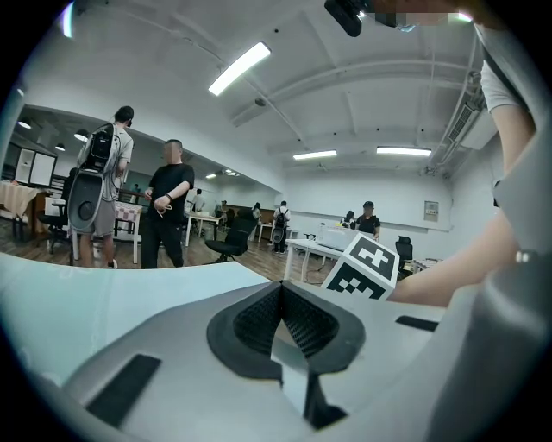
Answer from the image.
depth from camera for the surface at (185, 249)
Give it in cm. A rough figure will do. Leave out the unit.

240

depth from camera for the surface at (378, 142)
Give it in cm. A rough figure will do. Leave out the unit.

231

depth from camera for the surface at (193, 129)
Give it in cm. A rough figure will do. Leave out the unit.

234

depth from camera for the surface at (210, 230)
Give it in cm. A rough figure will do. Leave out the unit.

367

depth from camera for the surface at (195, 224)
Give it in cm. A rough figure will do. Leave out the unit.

445

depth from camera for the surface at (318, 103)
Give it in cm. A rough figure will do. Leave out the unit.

209

